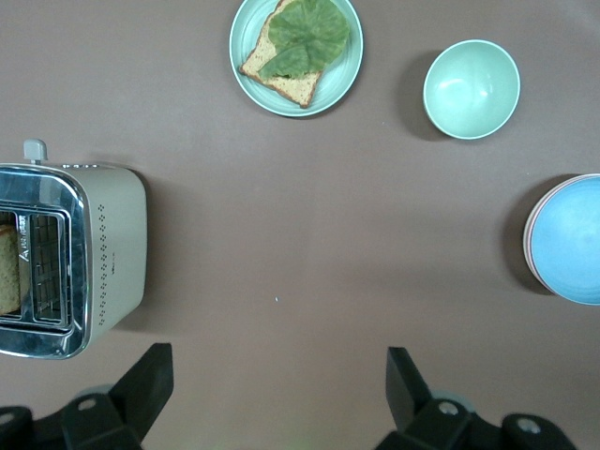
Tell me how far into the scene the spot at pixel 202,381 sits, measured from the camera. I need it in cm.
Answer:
65.8
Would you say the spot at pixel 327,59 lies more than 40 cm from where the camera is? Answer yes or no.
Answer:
Yes.
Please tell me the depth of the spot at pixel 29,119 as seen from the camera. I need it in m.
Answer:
0.586
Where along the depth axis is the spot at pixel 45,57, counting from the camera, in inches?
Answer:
22.4
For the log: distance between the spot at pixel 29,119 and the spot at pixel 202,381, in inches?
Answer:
20.9
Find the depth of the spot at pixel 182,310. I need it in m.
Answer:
0.636
